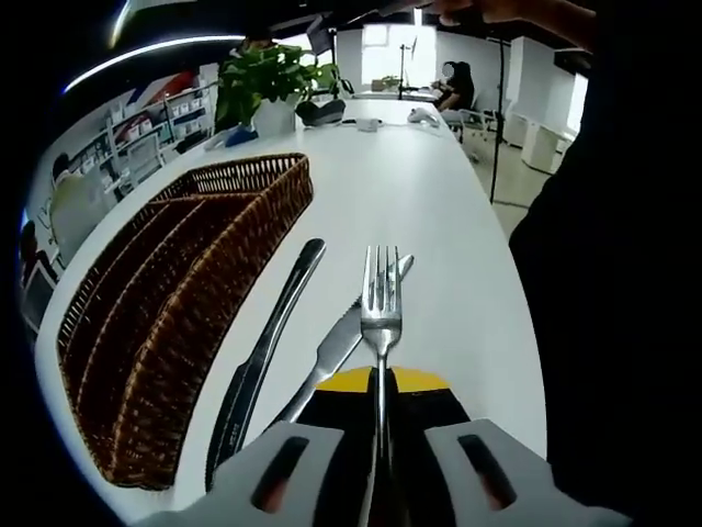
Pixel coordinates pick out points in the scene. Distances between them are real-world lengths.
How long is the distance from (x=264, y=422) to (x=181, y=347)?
65 millimetres

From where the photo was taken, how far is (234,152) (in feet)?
1.65

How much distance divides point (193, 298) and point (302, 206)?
15.8 centimetres

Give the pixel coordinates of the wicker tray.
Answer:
(165, 296)

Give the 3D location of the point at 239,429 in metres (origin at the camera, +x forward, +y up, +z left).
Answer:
(0.090, -0.090, 0.075)

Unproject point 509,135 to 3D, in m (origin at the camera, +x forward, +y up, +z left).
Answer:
(2.961, 2.294, -2.367)

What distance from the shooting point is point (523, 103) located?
2507 millimetres

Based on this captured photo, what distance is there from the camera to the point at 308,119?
1.928 feet

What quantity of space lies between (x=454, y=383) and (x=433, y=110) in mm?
1308

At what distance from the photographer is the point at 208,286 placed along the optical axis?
120 mm

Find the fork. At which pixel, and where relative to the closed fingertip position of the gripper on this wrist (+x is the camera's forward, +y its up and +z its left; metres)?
(381, 329), offset (0.008, 0.015, -0.008)

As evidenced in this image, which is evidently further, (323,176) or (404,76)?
(404,76)

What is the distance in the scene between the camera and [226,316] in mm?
138

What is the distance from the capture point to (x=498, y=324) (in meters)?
0.14

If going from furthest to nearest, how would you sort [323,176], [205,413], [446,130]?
[446,130], [323,176], [205,413]

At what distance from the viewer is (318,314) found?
15.0 cm

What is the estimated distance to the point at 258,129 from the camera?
0.57m

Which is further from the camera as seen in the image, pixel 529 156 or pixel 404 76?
pixel 529 156

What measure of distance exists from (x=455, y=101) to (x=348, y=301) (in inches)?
118.54
